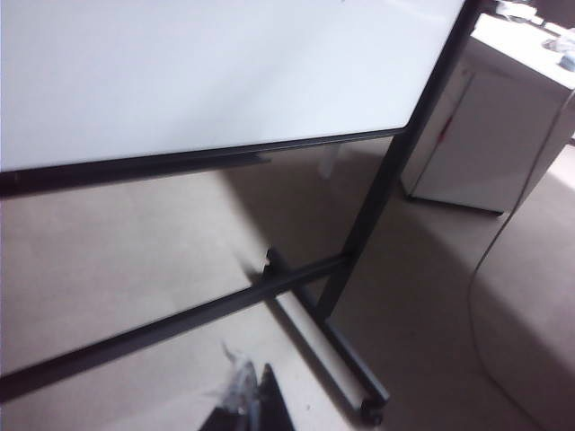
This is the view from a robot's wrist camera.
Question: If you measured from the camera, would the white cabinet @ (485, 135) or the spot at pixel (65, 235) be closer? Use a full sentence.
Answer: Between the white cabinet @ (485, 135) and the spot at pixel (65, 235), the one closer to the camera is the spot at pixel (65, 235).

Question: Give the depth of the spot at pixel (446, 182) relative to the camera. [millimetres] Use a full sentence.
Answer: The range from the camera to the spot at pixel (446, 182) is 1799 millimetres.

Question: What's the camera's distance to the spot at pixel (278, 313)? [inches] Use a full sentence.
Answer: The spot at pixel (278, 313) appears at a camera distance of 47.8 inches.

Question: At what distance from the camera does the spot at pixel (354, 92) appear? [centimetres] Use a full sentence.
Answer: The z-distance from the camera to the spot at pixel (354, 92) is 59.5 centimetres.

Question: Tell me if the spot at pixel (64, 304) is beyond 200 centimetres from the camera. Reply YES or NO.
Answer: NO

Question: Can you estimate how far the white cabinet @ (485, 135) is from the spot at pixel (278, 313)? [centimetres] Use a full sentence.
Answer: The distance of the spot at pixel (278, 313) from the white cabinet @ (485, 135) is about 109.9 centimetres.

